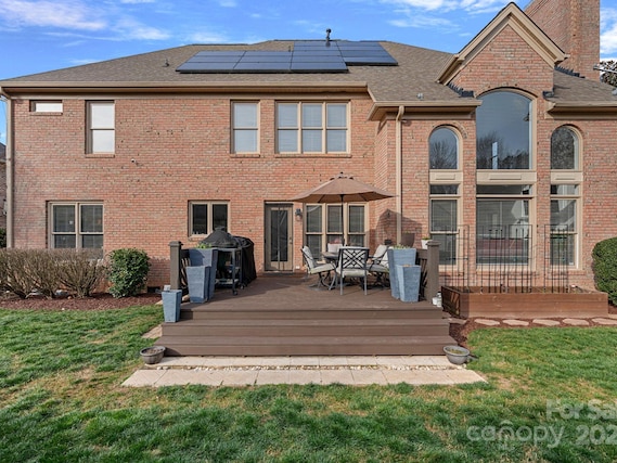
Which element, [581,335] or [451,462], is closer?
[451,462]

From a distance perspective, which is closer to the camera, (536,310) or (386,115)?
(536,310)

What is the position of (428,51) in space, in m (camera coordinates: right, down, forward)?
(4.81, -7.18, 12.71)

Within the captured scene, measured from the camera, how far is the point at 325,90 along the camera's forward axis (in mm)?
9737

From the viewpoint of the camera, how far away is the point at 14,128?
9719mm

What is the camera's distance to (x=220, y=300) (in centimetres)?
612

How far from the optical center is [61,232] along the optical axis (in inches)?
390

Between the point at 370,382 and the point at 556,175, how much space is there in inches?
324

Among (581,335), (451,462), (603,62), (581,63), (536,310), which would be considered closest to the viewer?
(451,462)

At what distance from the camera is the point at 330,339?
5.14 meters

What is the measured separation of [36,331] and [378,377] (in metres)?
6.34

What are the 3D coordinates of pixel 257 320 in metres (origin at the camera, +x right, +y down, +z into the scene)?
(-0.87, 1.52, 5.46)

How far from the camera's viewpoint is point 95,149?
9.94 metres

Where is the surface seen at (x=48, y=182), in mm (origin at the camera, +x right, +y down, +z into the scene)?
(-7916, -1486, 9797)

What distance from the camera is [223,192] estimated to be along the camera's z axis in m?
9.79

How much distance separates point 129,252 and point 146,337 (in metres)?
3.77

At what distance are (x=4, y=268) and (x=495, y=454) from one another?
11.3 m

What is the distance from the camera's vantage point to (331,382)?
4.13 metres

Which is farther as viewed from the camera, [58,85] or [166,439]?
[58,85]

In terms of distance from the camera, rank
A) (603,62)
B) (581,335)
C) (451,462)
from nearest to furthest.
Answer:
(451,462)
(581,335)
(603,62)

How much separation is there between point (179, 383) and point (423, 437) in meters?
2.96

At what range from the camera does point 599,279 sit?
8.31 meters

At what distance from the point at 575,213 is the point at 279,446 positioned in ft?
32.4
